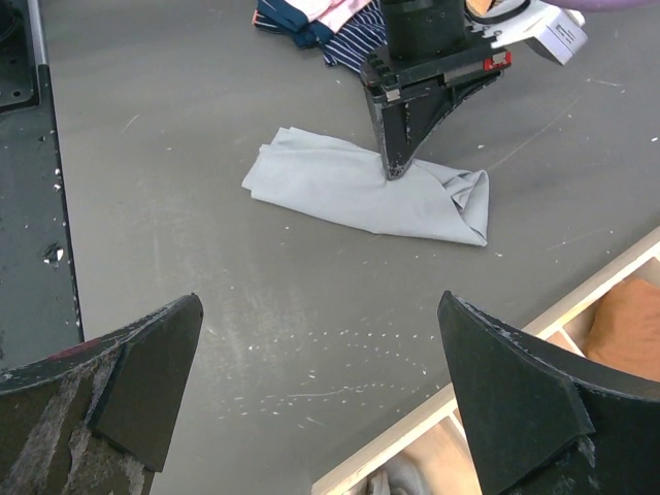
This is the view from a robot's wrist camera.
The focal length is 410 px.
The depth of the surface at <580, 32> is 29.0 cm.
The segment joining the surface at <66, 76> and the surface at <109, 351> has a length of 43.9 cm.
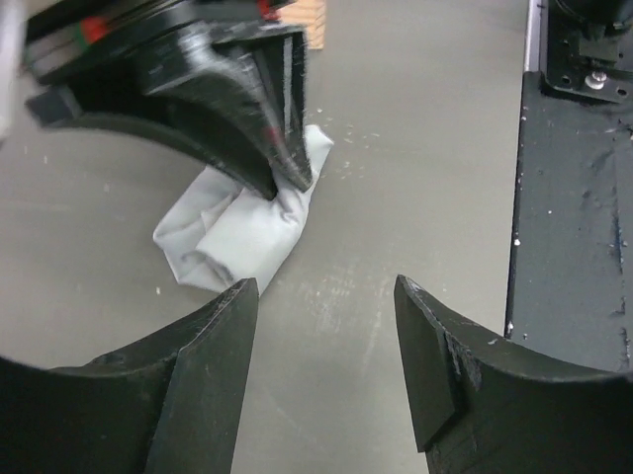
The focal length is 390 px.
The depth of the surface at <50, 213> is 23.2 cm.
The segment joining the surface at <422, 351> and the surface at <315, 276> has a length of 12.2 cm.
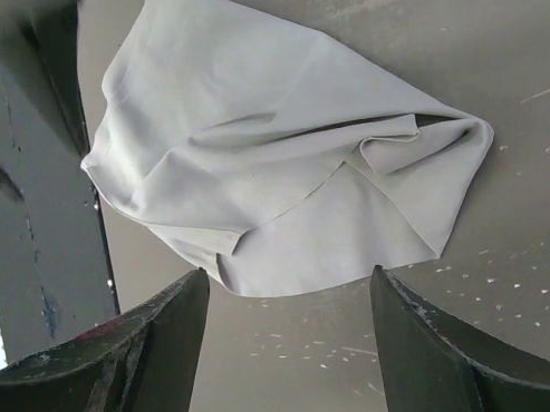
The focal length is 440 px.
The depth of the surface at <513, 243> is 20.0 cm.
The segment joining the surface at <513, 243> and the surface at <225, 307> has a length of 16.4 cm.
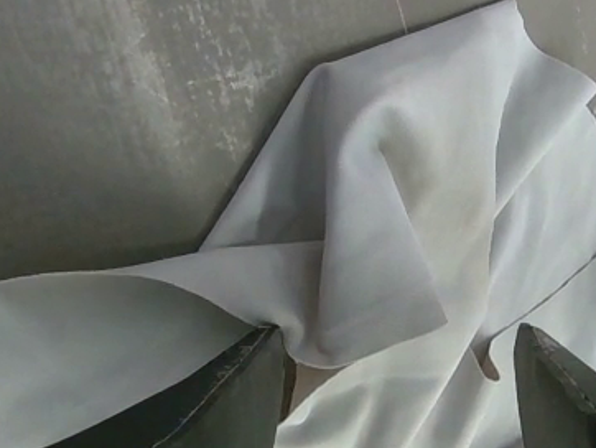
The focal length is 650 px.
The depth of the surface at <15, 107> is 12.1 cm.
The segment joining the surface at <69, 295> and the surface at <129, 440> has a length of 5.7 cm.
